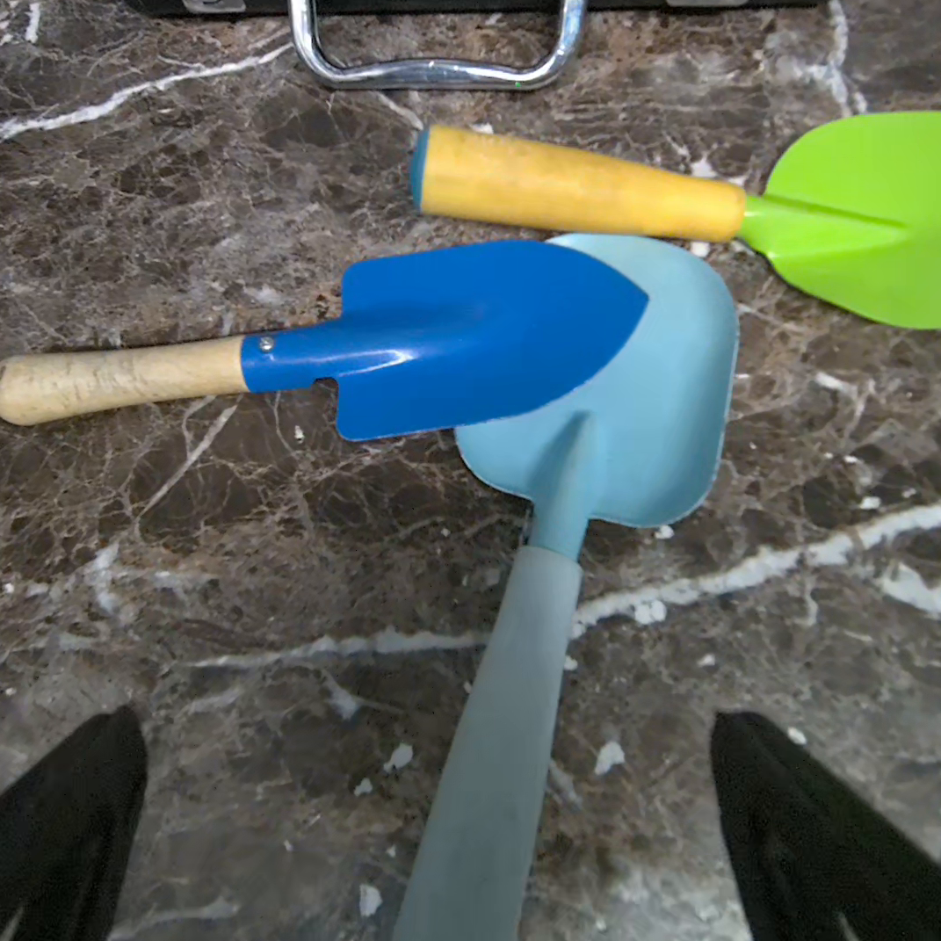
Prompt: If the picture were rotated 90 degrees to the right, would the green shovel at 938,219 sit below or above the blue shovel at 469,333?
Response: below

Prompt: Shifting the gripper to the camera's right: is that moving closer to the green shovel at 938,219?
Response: yes

